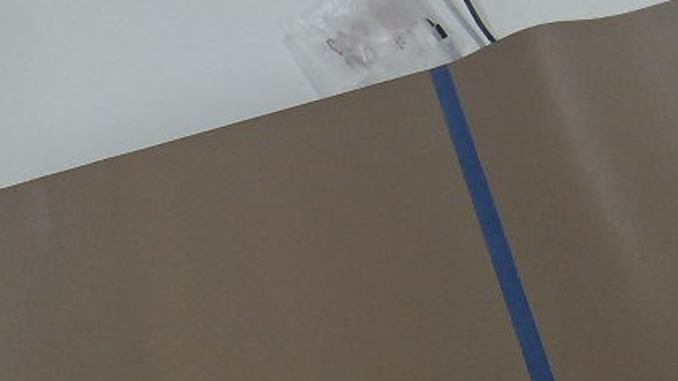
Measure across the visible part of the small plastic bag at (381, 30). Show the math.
True size: about 10.0 cm
Opposite edges: (303, 69), (426, 8)
Size in the image = sqrt((426 - 303)^2 + (69 - 8)^2) = 137 px
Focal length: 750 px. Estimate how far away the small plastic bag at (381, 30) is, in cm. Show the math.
Depth = focal length * true size / size in the image = 750 * 10.0 / 137 = 54.7 cm
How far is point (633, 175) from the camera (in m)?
0.377
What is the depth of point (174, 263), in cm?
40.7
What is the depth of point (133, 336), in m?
0.398
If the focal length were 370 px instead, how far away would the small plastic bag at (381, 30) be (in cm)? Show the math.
Depth = focal length * true size / size in the image = 370 * 10.0 / 137 = 27.0 cm
